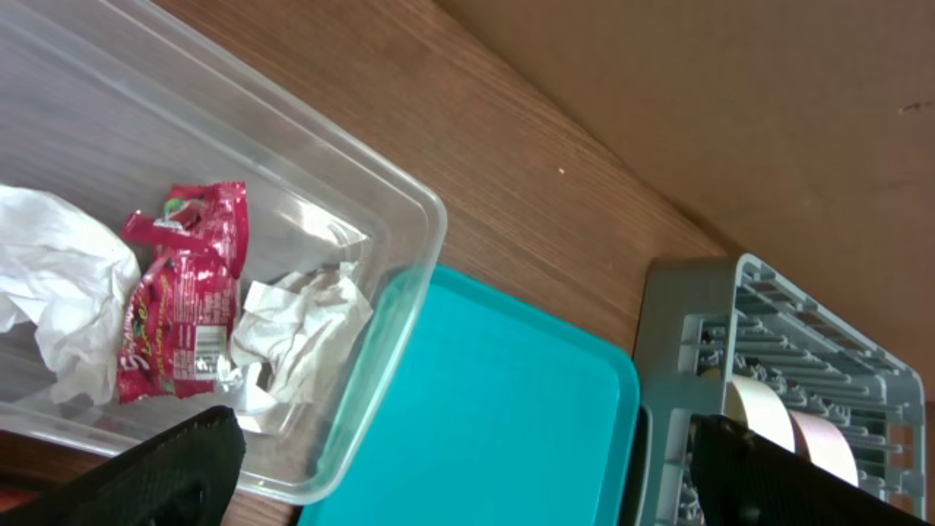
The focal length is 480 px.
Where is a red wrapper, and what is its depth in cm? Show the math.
Position in the image: (173, 306)
Endpoints: (179, 396), (187, 185)
Span in pixels = √((187 − 179)² + (396 − 185)²) = 211 px
True span ≈ 12.5 cm
Distance from the camera = focal length × true span ÷ span in pixels = 480 × 12.5 ÷ 211 = 28.4 cm
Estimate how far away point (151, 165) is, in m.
0.302
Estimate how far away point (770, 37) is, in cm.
35.2
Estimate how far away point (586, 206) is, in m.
0.509
